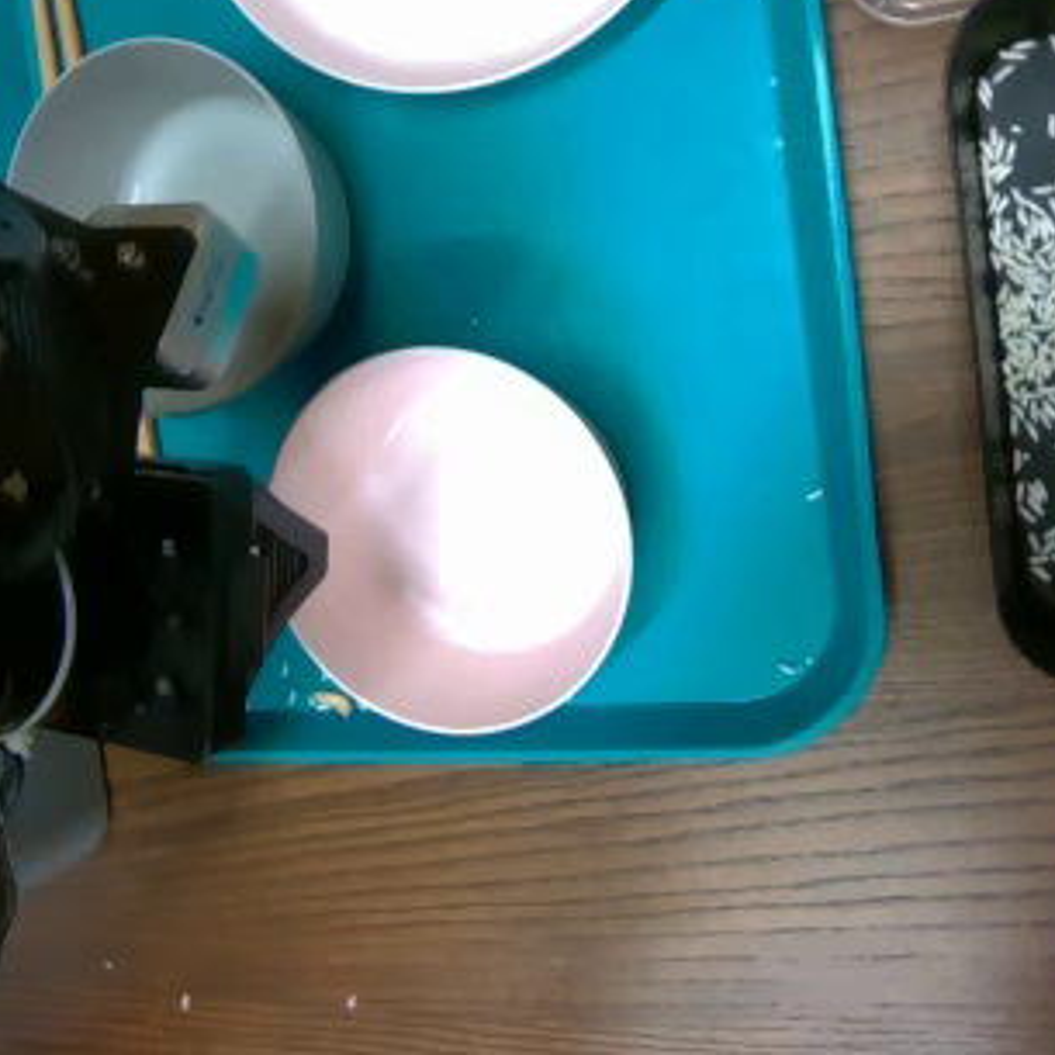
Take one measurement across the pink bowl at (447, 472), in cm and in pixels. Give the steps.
Actual size ≈ 11.9 cm
Edge pixels: (424, 350), (489, 732)
Size in pixels = √((489 - 424)² + (732 - 350)²) = 387 px
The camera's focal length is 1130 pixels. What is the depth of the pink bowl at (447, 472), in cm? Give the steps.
Distance = focal length × actual size / size in pixels = 1130 × 11.9 / 387 = 34.7 cm
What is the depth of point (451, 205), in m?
0.37
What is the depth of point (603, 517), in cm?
36.6
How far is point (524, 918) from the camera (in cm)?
40.5
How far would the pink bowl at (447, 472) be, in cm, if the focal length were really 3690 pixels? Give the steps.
Distance = focal length × actual size / size in pixels = 3690 × 11.9 / 387 = 113.5 cm
